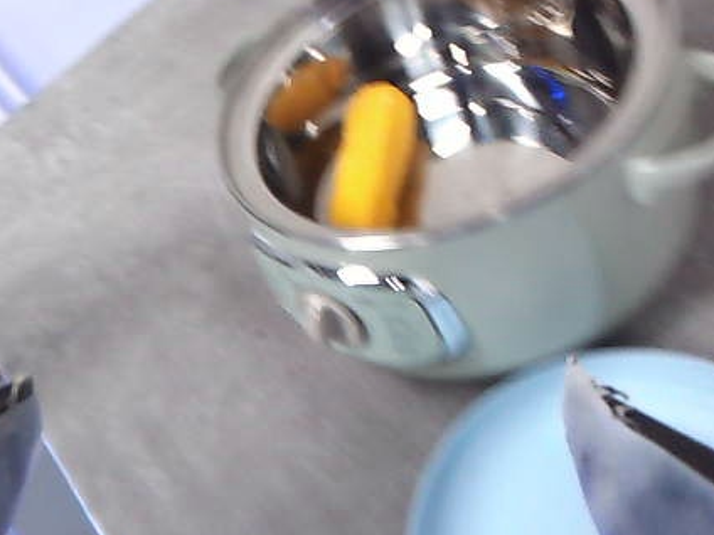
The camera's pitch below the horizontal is 48°.
